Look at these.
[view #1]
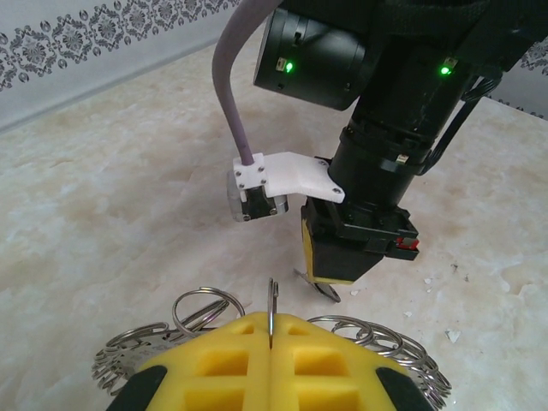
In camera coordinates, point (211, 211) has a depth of 40.3 cm.
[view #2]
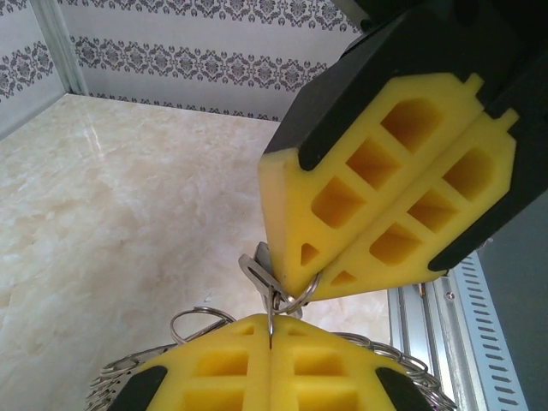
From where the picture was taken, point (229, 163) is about 60.4 cm away.
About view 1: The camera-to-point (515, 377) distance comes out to 29.5 cm.
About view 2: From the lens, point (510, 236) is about 49.7 cm away.
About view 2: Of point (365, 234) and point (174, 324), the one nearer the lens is point (365, 234).
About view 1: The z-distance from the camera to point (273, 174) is 22.6 cm.
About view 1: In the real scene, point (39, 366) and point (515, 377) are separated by 41.6 cm, point to point.
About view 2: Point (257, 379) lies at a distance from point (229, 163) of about 55.9 cm.
